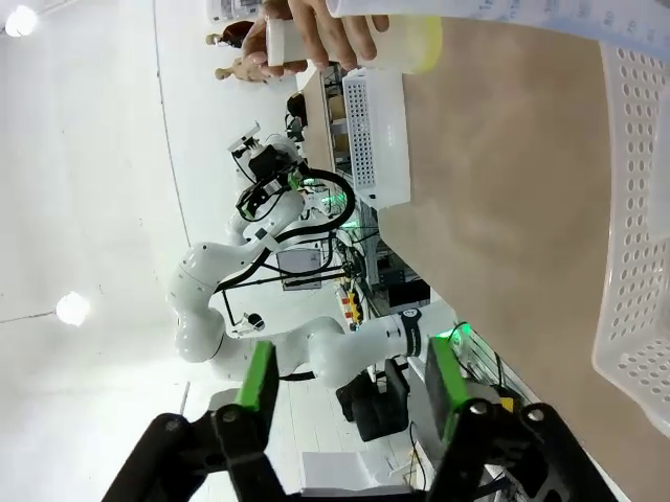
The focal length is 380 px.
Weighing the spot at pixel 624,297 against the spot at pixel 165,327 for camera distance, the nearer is the spot at pixel 624,297.
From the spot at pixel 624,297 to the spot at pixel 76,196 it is four hundred eighty-nine centimetres.
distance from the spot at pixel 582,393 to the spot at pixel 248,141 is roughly sixty-nine centimetres
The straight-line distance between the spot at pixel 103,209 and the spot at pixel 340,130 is three hundred forty-nine centimetres.
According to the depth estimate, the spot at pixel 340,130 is one hundred seventy-eight centimetres from the camera.
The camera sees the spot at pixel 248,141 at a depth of seventy-one centimetres.
